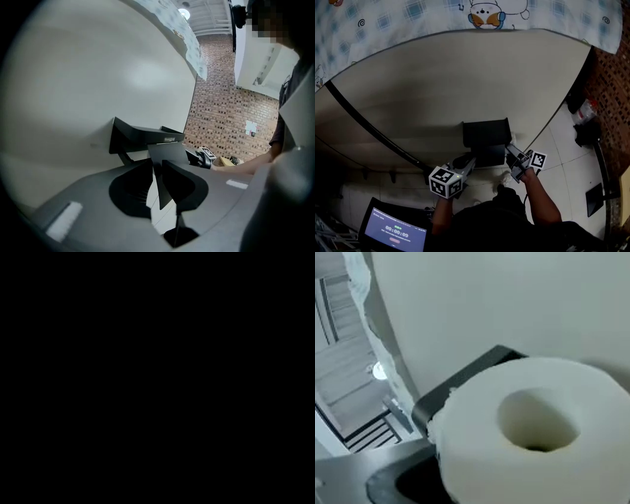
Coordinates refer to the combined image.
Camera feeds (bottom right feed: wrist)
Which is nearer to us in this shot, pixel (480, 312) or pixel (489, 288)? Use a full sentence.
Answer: Between pixel (480, 312) and pixel (489, 288), the lens is nearest to pixel (489, 288).
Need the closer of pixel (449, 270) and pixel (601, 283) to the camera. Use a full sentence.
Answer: In this photo, of pixel (449, 270) and pixel (601, 283), the one closer to the camera is pixel (601, 283).
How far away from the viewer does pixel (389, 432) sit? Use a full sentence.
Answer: From where the picture was taken, pixel (389, 432) is about 358.6 centimetres away.
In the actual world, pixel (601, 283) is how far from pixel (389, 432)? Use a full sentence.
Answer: Between pixel (601, 283) and pixel (389, 432), the distance is 403.6 centimetres.
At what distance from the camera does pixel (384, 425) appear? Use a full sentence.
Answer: Pixel (384, 425) is at a depth of 360.7 centimetres.
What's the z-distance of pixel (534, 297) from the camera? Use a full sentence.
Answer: The estimated depth of pixel (534, 297) from the camera is 11.3 centimetres.
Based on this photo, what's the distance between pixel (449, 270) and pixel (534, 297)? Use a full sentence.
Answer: From pixel (449, 270) to pixel (534, 297) it is 10.3 centimetres.
